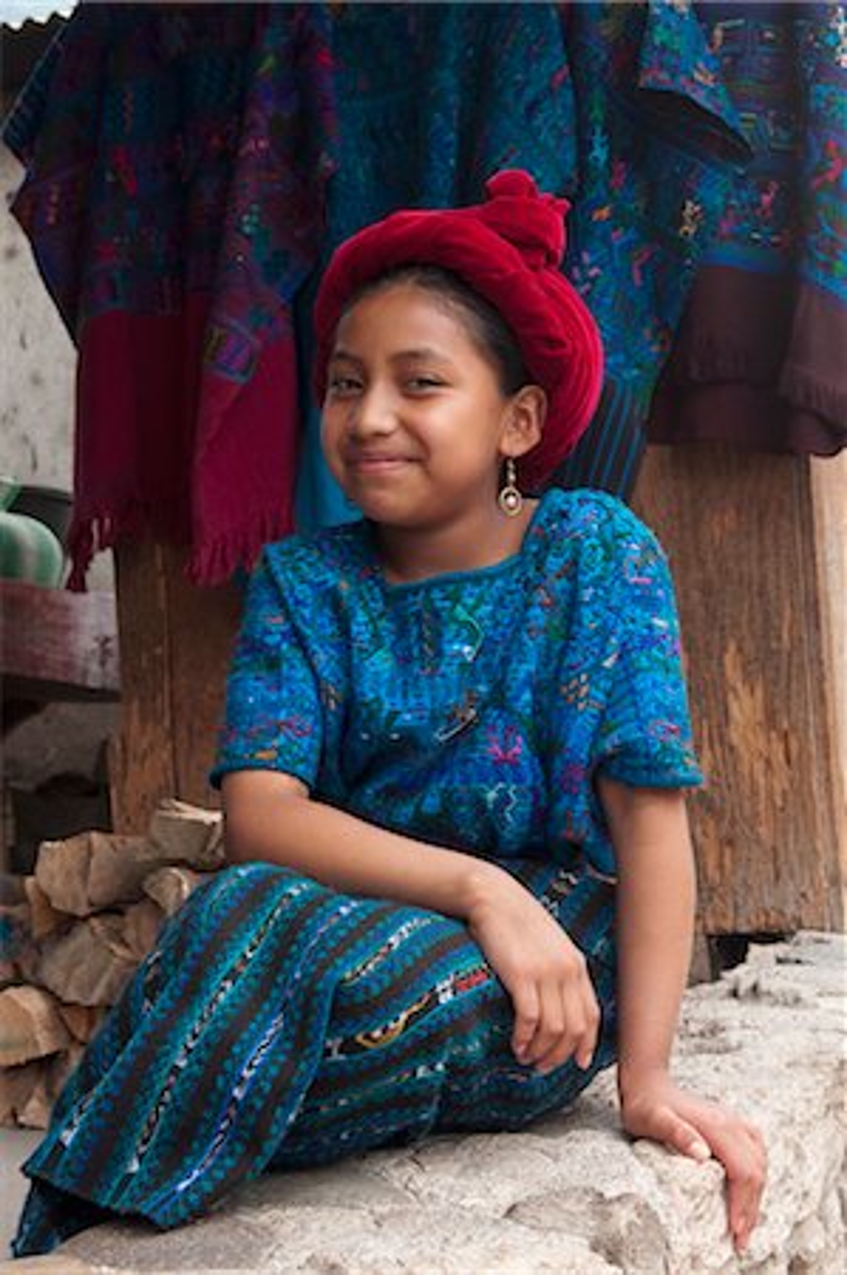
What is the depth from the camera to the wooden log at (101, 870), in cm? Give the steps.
Opposite edges: (34, 881), (154, 854)
True size parallel to the image plane: about 23.2 cm
Size in the image = sqrt((154 - 34)^2 + (881 - 854)^2) = 123 px
Focal length: about 1800 px
Depth = focal length * true size / size in the image = 1800 * 23.2 / 123 = 339.5 cm
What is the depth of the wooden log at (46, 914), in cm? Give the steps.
Opposite edges: (24, 878), (67, 927)
True size parallel to the image plane: about 12.7 cm
Size in the image = sqrt((67 - 24)^2 + (927 - 878)^2) = 65 px
Depth = focal length * true size / size in the image = 1800 * 12.7 / 65 = 351.7 cm
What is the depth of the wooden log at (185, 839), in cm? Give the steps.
Opposite edges: (147, 834), (222, 834)
True size parallel to the image plane: about 13.7 cm
Size in the image = 222 - 147 = 75 px
Depth = focal length * true size / size in the image = 1800 * 13.7 / 75 = 328.8 cm
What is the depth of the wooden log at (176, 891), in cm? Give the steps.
Opposite edges: (204, 873), (165, 915)
True size parallel to the image plane: about 10.4 cm
Size in the image = sqrt((204 - 165)^2 + (915 - 873)^2) = 57 px
Depth = focal length * true size / size in the image = 1800 * 10.4 / 57 = 328.4 cm
